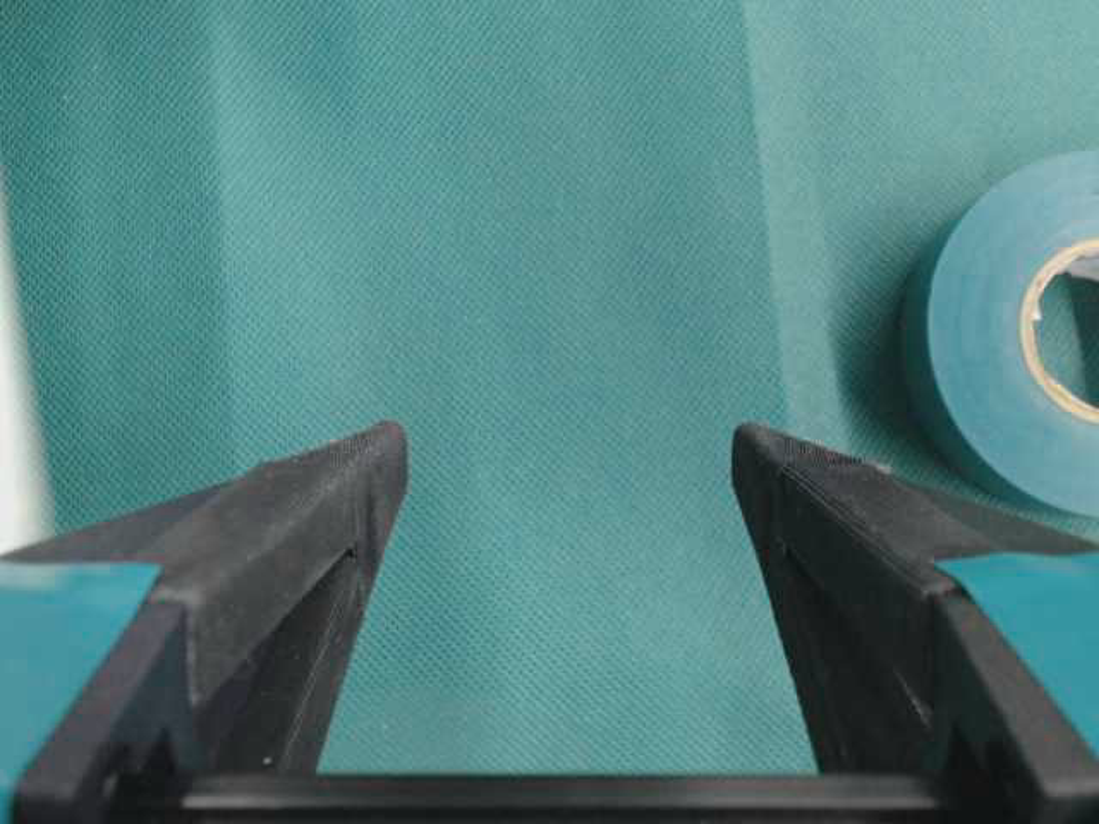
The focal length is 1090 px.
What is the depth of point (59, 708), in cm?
9.0
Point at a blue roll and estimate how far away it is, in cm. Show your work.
Pixel: (1013, 430)
Endpoints: (1001, 184), (1001, 493)
Apparent size = 493 - 184 = 309 px
Actual size: about 6.0 cm
Depth = focal length * actual size / apparent size = 1090 * 6.0 / 309 = 21.2 cm
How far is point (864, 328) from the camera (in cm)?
22.9
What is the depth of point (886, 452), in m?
0.226
